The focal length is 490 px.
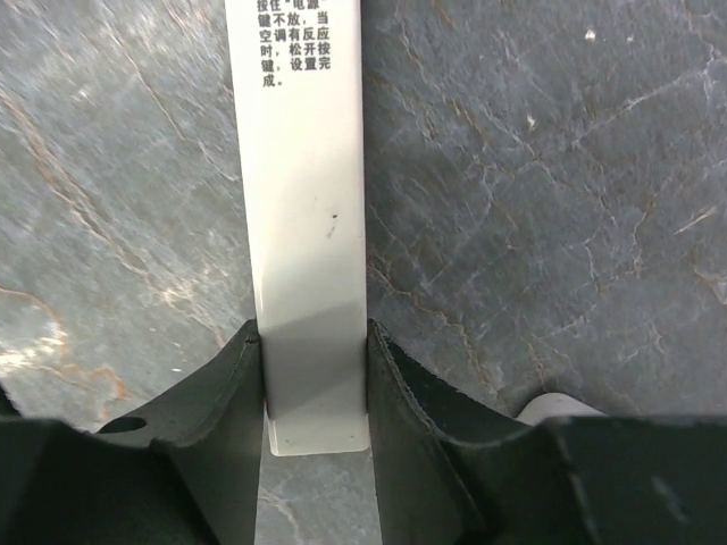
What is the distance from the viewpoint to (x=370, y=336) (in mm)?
130

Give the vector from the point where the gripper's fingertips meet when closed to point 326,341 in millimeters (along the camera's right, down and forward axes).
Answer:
(4, 1, -18)

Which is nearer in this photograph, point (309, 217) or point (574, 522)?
point (574, 522)

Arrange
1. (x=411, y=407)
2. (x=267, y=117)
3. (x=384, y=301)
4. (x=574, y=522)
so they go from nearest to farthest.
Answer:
(x=574, y=522), (x=411, y=407), (x=267, y=117), (x=384, y=301)

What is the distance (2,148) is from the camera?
13.9 centimetres

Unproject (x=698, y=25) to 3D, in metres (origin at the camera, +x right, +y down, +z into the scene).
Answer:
(0.090, -0.067, 0.140)

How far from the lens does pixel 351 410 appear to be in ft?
0.456

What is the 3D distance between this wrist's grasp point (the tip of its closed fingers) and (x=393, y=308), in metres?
0.028

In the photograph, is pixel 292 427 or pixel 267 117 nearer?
pixel 267 117

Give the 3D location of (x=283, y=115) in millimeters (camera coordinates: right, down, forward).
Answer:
(-18, -36, 110)

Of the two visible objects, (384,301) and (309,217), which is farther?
(384,301)

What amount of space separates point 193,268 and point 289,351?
0.048 m

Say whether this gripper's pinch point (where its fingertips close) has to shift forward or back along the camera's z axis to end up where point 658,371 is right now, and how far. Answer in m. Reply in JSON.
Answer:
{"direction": "forward", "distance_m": 0.027}

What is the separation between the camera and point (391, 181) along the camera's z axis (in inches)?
5.86

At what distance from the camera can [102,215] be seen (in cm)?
14.7

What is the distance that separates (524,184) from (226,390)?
10.8 centimetres

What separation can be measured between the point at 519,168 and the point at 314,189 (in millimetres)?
68

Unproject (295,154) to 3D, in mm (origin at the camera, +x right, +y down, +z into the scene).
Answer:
(-16, -27, 113)

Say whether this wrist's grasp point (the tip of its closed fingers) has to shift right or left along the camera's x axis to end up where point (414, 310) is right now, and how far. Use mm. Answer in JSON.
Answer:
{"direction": "right", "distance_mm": 31}

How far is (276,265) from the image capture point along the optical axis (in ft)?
0.399

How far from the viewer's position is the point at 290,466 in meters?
0.181

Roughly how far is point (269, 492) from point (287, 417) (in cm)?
6.6

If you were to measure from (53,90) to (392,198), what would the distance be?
0.104 m

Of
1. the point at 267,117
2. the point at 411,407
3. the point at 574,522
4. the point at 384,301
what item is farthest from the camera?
the point at 384,301

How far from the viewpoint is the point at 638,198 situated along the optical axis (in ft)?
0.507

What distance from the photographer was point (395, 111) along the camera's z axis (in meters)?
0.142

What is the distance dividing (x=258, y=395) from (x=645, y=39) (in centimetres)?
14.0
